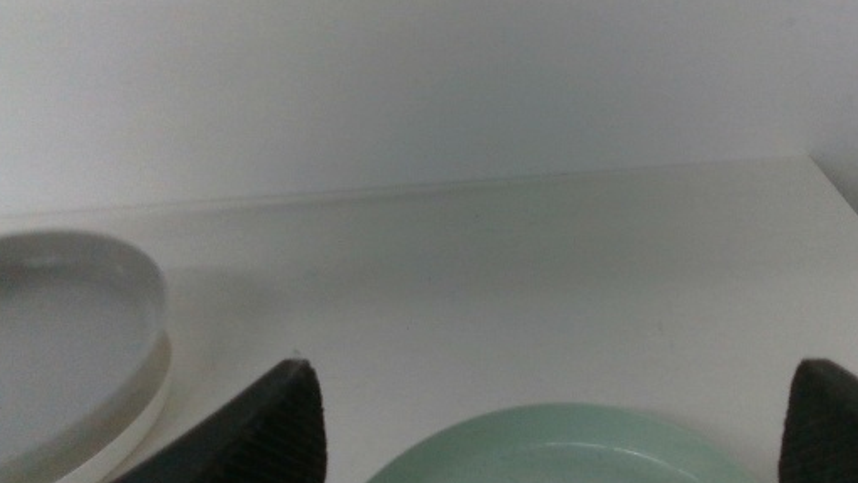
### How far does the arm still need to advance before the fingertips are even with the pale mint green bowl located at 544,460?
about 7.5 in

